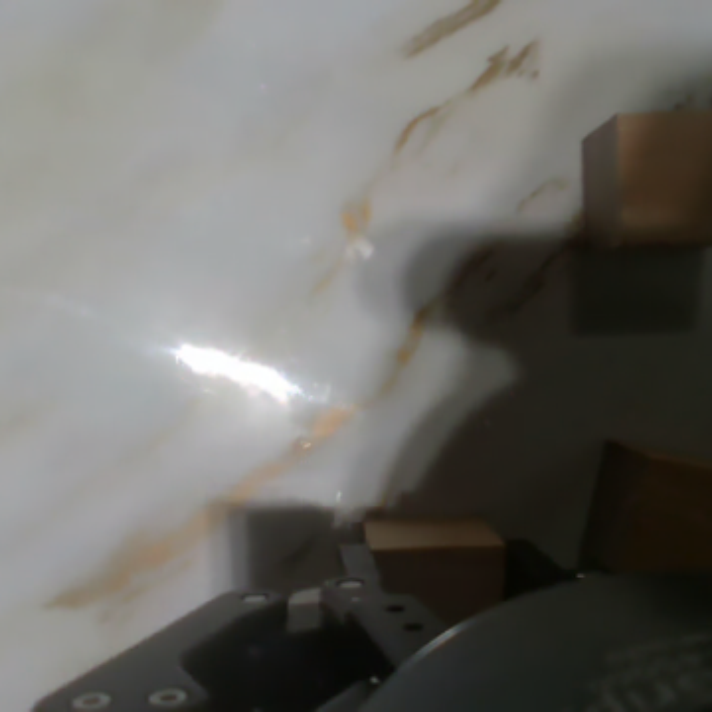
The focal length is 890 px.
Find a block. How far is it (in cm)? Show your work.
Location: (669, 159)
Edges: (667, 114), (671, 244)
Apparent span = sqrt((671 - 667)^2 + (244 - 114)^2) = 130 px
Real span ≈ 2.9 cm
Distance = focal length * real span / apparent span = 890 * 2.9 / 130 = 19.9 cm
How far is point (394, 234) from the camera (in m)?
0.232
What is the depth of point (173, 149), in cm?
23.5
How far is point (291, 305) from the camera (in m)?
0.234
